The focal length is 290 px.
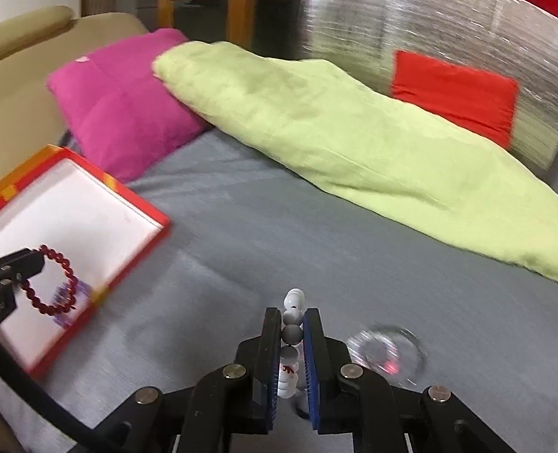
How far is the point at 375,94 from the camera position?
2.013ft

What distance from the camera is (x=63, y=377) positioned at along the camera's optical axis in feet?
0.634

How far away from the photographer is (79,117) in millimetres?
420

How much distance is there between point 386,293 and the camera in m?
0.297

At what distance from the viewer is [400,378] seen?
22.0cm

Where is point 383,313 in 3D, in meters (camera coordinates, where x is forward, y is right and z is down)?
(0.276, 0.110, 0.091)

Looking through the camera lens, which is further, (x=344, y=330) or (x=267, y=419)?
(x=344, y=330)

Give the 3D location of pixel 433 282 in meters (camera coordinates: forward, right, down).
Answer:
(0.310, 0.191, 0.067)

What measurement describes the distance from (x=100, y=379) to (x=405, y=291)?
33.7 cm

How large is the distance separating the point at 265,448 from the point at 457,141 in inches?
20.59

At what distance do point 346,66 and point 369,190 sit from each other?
0.691m

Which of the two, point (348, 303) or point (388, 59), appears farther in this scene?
point (388, 59)

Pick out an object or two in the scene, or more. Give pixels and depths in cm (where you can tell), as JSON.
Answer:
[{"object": "clear bead bracelet", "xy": [386, 353]}, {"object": "white bead bracelet", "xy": [291, 334]}, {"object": "grey bedsheet", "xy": [330, 239], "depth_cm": 36.0}]

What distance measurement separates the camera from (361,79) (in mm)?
867

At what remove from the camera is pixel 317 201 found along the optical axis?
0.419 meters

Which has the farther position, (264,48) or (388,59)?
(264,48)

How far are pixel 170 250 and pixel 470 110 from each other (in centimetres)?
83.9

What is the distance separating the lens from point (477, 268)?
0.330 metres
